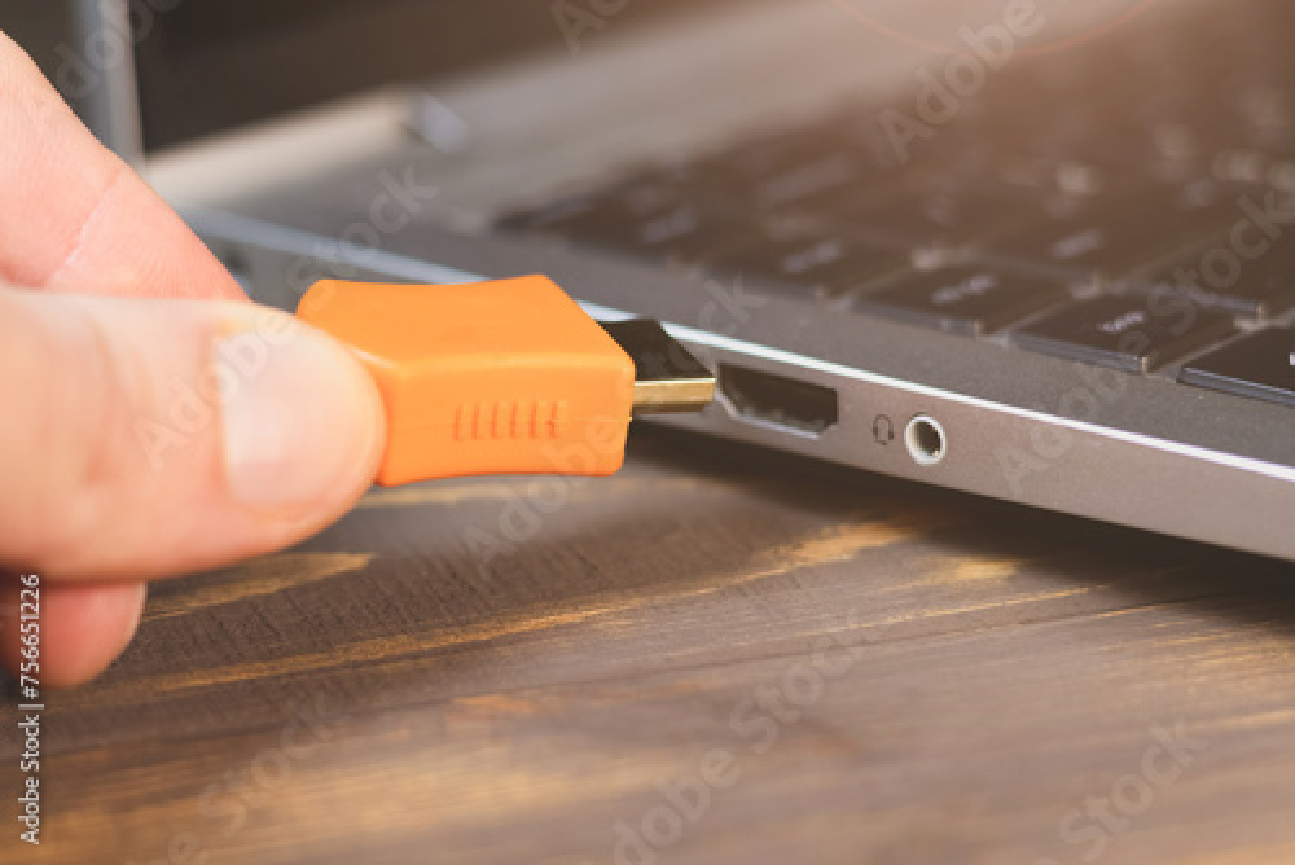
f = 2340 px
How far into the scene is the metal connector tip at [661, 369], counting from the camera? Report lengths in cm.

It's roughly 22.8 cm from the lens.

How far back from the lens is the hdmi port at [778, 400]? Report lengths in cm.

The depth is 25.2 cm.

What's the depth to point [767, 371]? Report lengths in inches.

9.8 in from the camera.

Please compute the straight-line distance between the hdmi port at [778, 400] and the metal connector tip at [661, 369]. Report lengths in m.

Straight line: 0.027 m.

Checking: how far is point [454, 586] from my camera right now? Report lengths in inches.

Somewhere near 9.4 in.

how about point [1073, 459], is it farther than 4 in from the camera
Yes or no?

Yes

